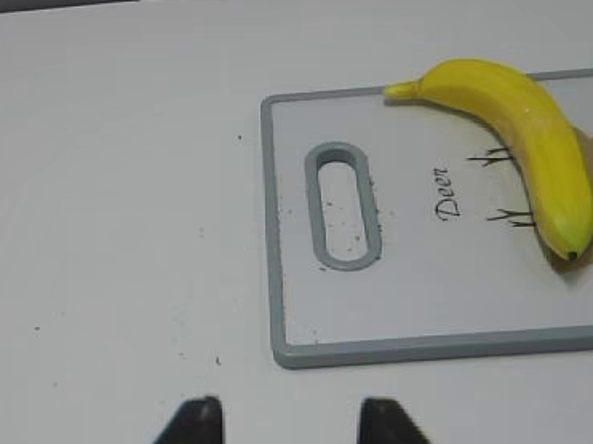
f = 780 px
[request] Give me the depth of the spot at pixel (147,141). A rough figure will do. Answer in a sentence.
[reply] The spot at pixel (147,141) appears at a camera distance of 0.54 m.
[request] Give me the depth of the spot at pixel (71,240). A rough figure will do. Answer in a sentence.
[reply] The spot at pixel (71,240) appears at a camera distance of 0.48 m.
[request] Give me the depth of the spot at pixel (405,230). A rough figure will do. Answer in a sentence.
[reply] The spot at pixel (405,230) appears at a camera distance of 0.46 m.
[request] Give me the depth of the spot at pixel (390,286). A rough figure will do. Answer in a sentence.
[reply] The spot at pixel (390,286) appears at a camera distance of 0.43 m.
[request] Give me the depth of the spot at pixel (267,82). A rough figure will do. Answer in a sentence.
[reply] The spot at pixel (267,82) appears at a camera distance of 0.58 m.
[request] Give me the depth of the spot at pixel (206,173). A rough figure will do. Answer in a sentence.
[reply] The spot at pixel (206,173) appears at a camera distance of 0.52 m.
